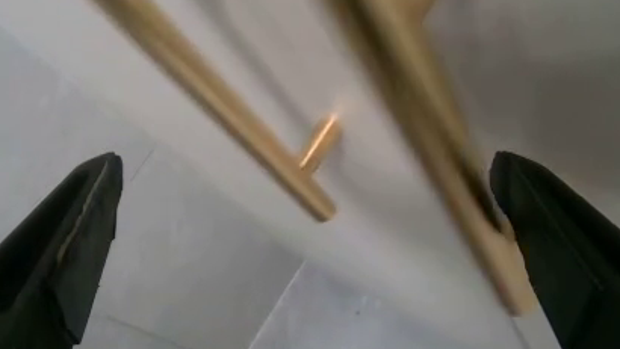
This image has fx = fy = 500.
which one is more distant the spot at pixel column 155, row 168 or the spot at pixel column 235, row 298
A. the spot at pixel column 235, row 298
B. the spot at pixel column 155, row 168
A

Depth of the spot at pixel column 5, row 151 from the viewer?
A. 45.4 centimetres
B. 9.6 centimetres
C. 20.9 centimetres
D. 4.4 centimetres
A

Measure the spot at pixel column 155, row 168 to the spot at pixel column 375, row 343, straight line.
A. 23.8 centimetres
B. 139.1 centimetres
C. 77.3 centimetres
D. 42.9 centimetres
D

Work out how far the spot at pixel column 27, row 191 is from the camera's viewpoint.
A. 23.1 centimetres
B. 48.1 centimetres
B

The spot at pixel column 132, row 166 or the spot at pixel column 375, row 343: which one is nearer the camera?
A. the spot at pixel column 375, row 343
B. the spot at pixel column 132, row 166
B

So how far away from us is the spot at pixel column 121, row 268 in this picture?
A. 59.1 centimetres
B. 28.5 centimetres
A

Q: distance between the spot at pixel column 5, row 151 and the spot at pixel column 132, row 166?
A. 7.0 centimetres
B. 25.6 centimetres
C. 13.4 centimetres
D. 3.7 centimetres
C

